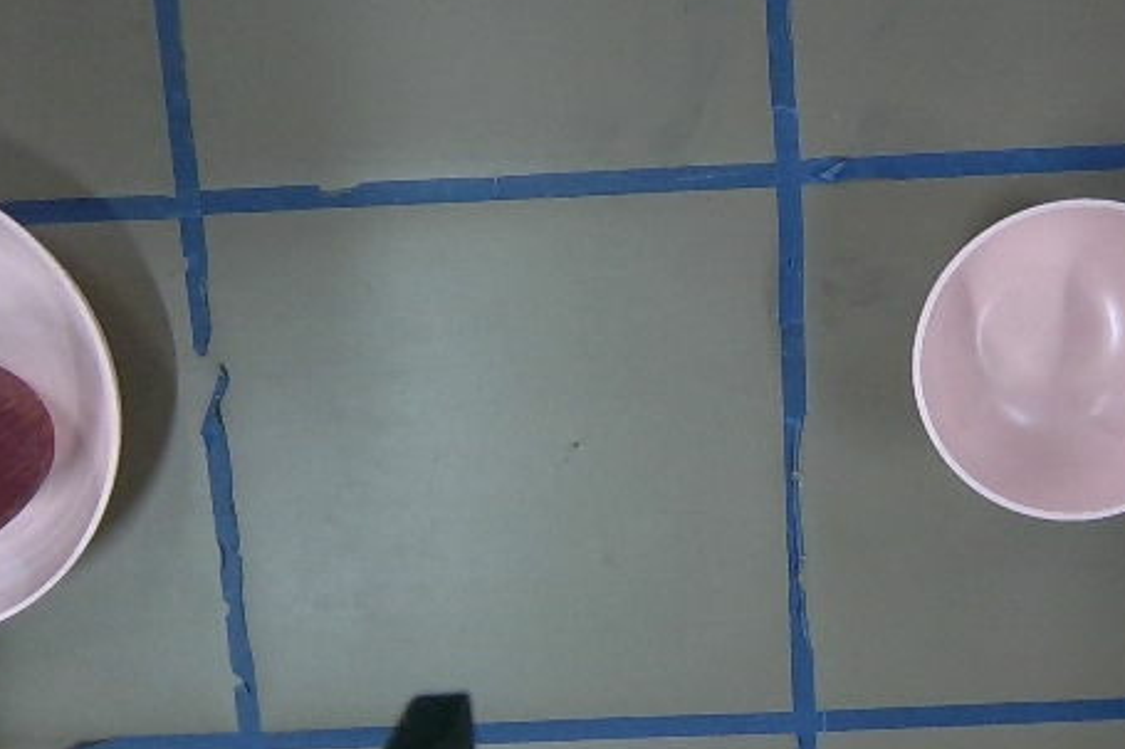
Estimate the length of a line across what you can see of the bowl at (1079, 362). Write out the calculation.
Physical size ≈ 12.2 cm
Edge pixels: (1078, 201), (1078, 520)
Size in the image = 520 - 201 = 319 px
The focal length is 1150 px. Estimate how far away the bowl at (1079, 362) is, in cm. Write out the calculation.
Depth = focal length × physical size / size in the image = 1150 × 12.2 / 319 = 44.0 cm
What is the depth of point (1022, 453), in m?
0.458
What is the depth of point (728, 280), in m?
0.465
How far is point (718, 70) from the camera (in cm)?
45.2
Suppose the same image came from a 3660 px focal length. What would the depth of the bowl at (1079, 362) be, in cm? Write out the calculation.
Depth = focal length × physical size / size in the image = 3660 × 12.2 / 319 = 140.0 cm
